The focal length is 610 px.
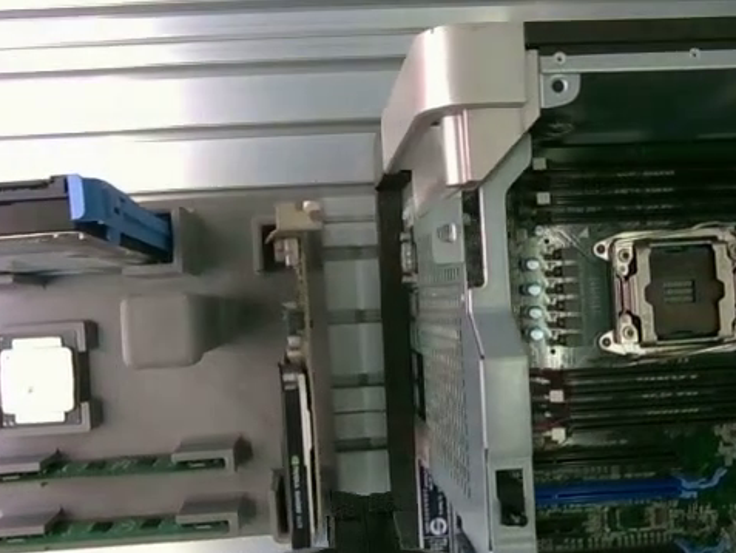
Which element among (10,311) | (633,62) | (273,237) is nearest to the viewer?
(633,62)

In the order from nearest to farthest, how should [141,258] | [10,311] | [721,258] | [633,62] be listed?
[633,62] → [141,258] → [10,311] → [721,258]

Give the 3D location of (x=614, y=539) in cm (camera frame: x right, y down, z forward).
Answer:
(14.9, 15.9, 37.0)

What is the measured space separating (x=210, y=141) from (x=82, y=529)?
0.805ft

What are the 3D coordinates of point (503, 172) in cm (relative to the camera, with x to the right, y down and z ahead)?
(5.1, -4.0, 23.5)

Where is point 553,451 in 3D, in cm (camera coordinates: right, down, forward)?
(11.0, 10.5, 36.8)

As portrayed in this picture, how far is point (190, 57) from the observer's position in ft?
1.246

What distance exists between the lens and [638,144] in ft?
1.227

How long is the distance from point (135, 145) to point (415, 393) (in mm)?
230

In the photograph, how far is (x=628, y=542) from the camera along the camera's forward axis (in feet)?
1.217

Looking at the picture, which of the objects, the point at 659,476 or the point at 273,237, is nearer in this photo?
the point at 273,237

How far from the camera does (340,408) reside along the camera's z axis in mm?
379

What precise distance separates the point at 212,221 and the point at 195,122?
0.214 ft

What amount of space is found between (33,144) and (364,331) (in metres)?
0.239

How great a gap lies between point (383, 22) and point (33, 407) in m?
0.319

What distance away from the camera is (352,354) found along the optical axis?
0.380 m

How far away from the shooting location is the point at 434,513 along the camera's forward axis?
1.188ft

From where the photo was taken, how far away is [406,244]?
352 millimetres

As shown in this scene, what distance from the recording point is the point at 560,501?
1.197 feet

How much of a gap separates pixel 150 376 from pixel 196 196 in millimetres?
114

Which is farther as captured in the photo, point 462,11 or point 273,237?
point 462,11

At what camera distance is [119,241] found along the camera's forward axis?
0.832 ft

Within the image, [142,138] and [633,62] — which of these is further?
[142,138]
